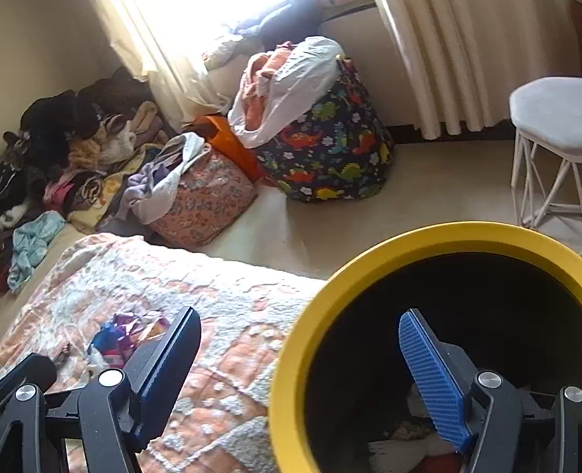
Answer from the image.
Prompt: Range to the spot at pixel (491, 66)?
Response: 33.0 inches.

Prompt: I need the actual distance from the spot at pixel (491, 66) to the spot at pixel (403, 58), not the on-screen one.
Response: 12.7 inches.

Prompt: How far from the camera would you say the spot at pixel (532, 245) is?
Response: 8.3 inches.

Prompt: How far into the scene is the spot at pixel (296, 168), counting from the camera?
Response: 46.5 inches.

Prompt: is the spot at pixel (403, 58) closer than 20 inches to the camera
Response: No.

